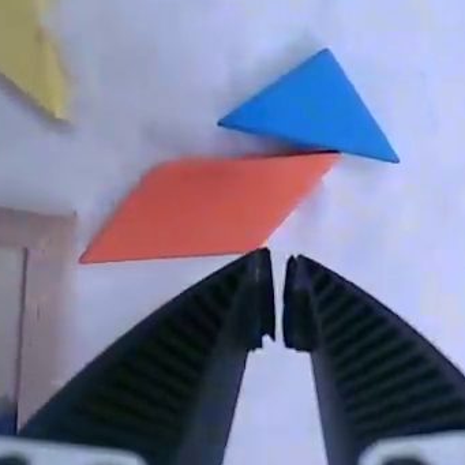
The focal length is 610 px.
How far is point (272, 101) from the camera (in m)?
0.156
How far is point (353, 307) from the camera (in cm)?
11.4
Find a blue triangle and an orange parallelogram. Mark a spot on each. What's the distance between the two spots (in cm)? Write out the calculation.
Blue triangle: pixel (311, 108), depth: about 15.6 cm
Orange parallelogram: pixel (194, 207), depth: about 16.4 cm
Offset in the image plane: about 4.0 cm
Depth offset = 16.4 - 15.6 = 0.8 cm
Total distance = sqrt(offset in the image plane^2 + depth offset^2) = sqrt(4.0^2 + 0.8^2) = 4.1 cm
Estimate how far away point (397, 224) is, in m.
0.168
